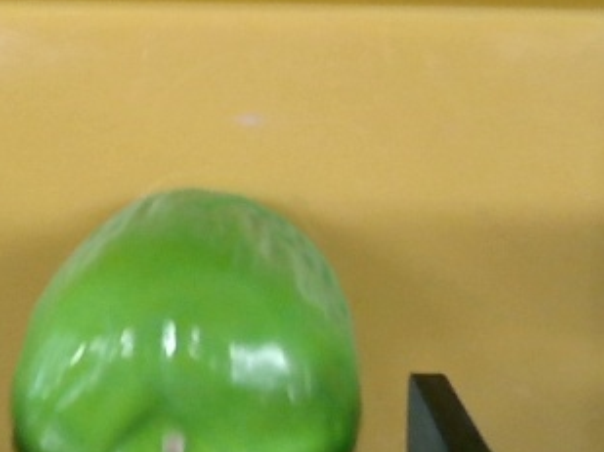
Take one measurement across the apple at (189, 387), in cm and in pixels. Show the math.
True span: about 6.4 cm
Endpoints: (12, 387), (360, 387)
Span in pixels = 360 - 12 = 348 px
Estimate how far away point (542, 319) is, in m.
0.196
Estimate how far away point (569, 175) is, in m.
0.194
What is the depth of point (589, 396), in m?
0.196
